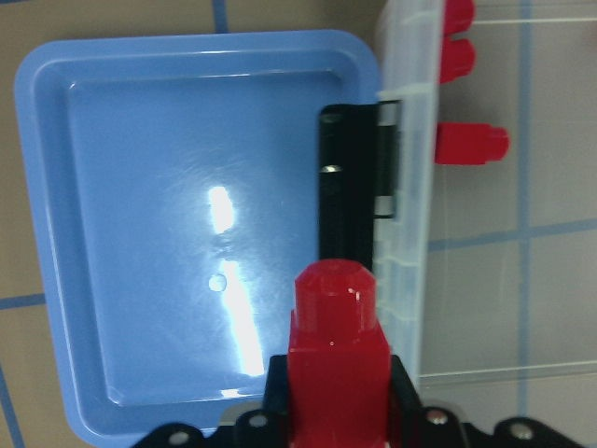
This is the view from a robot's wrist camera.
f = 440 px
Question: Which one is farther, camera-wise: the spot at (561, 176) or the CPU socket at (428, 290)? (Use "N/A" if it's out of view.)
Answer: N/A

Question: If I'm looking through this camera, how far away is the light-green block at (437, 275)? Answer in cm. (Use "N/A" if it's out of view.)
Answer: N/A

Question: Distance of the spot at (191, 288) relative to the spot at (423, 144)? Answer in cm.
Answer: 26.2

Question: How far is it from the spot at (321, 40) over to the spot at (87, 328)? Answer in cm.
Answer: 30.8

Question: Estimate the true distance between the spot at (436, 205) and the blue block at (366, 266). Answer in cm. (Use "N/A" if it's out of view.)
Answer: N/A

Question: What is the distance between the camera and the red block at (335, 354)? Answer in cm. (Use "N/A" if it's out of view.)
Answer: 12.8

